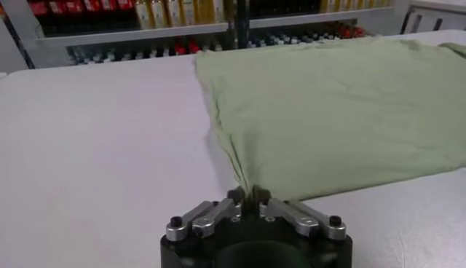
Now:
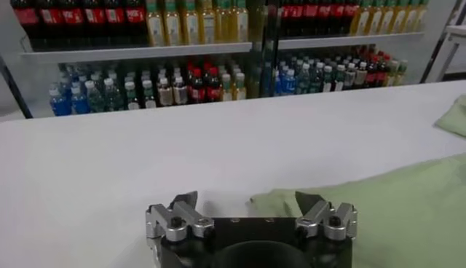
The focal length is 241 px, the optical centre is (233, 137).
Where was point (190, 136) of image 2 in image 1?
[137, 75]
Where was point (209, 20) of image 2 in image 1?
[188, 4]
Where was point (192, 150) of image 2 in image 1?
[135, 81]
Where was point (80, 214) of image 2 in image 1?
[62, 107]
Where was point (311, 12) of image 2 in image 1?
out of view
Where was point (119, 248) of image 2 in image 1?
[80, 117]
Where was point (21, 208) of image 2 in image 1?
[32, 105]
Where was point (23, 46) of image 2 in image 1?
[37, 33]
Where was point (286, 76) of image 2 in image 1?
hidden
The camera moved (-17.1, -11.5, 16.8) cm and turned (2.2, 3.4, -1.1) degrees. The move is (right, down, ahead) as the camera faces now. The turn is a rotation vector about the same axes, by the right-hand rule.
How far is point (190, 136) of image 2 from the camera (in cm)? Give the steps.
Same point in image 1: (137, 75)
Lens distortion: small
Corrected for the turn = (137, 75) rotated by (-2.2, -3.4, 1.1) degrees = (122, 81)
Disparity in x = 122 - 190 = -68 px
Pixels from centre = 122 - 233 = -111 px
Depth = (focal length · move right - pixels from centre · move ahead) / disparity = (241 · (-17.1) - (-111) · 16.8) / (-68) = (-4121.1 - (-1864.8)) / (-68) = -2256.3 / (-68) = 33.2 cm
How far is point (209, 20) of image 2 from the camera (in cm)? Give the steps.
Same point in image 1: (188, 4)
Lens distortion: small
Corrected for the turn = (188, 4) rotated by (-2.2, -3.4, 1.1) degrees = (177, 13)
Disparity in x = 177 - 209 = -32 px
Pixels from centre = 177 - 233 = -56 px
Depth = (focal length · move right - pixels from centre · move ahead) / disparity = (241 · (-17.1) - (-56) · 16.8) / (-32) = (-4121.1 - (-940.8)) / (-32) = -3180.3 / (-32) = 99.4 cm
